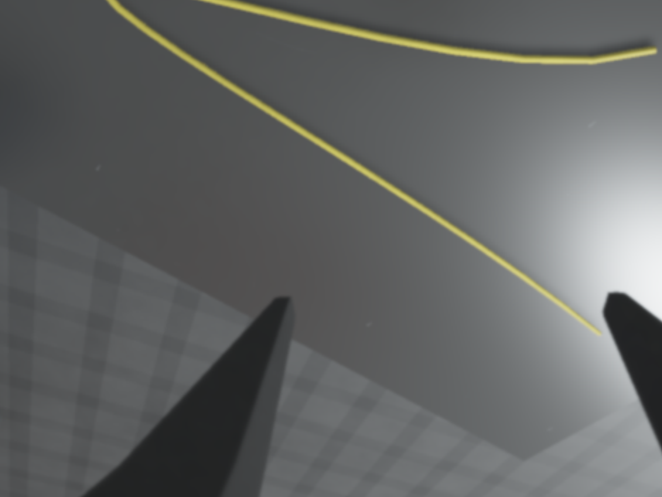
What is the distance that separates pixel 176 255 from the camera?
307 mm

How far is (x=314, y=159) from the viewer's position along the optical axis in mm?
253

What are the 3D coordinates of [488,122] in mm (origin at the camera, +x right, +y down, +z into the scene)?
(79, -63, 225)

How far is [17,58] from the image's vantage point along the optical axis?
0.24 metres

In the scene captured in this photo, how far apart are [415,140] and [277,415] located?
0.26 meters

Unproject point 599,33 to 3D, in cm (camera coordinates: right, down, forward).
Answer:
(11.9, -9.6, 19.3)

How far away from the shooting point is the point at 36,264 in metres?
0.33

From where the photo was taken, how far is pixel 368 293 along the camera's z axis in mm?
305

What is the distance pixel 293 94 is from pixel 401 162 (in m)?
0.06

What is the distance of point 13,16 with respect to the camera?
0.762ft

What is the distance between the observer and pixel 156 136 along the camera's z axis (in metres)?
0.26

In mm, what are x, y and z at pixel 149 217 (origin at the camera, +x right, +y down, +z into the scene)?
(-104, -19, 291)

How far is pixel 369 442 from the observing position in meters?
0.41

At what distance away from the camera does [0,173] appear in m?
0.29

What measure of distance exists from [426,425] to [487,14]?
1.017 feet
